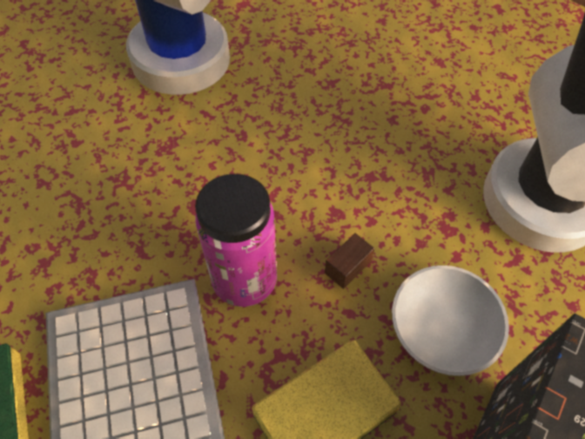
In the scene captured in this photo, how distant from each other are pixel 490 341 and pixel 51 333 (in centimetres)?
38.1

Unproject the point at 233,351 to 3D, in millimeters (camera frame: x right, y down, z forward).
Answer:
(-51, 116, 497)

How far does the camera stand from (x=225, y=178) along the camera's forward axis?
434 mm

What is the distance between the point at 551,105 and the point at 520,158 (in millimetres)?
109

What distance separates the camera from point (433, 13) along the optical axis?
2.433 ft

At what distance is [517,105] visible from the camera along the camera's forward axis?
0.655m

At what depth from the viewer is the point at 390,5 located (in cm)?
74.9

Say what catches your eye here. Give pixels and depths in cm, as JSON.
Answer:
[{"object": "jar", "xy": [238, 238], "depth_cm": 41.4}, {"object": "block", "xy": [349, 260], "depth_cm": 51.4}, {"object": "sponge", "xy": [329, 400], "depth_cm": 44.8}, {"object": "bowl", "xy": [450, 320], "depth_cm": 50.7}]

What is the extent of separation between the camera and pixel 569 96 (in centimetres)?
43.9

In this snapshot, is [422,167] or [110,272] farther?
[422,167]

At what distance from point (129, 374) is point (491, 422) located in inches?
11.47

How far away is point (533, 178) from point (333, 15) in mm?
359

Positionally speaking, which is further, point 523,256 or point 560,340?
point 523,256

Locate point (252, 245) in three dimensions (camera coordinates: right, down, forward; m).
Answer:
(-0.030, 0.019, 0.426)

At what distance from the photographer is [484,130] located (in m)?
0.634

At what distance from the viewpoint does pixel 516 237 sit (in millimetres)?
549

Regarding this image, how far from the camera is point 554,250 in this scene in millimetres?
542
